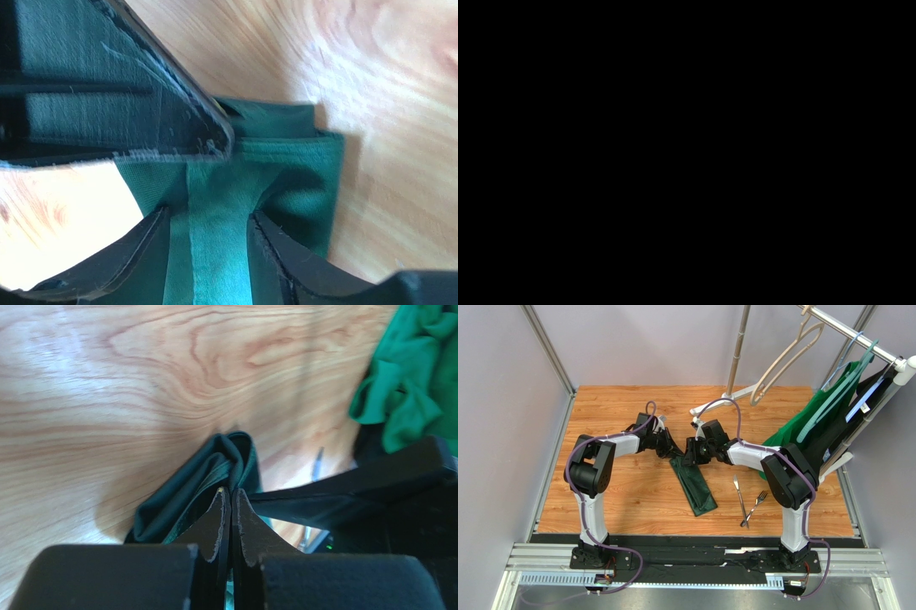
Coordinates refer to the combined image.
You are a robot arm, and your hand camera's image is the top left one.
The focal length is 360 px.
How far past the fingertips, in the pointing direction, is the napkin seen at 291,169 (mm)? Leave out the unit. 10
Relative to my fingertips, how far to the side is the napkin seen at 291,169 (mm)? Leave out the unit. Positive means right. +34
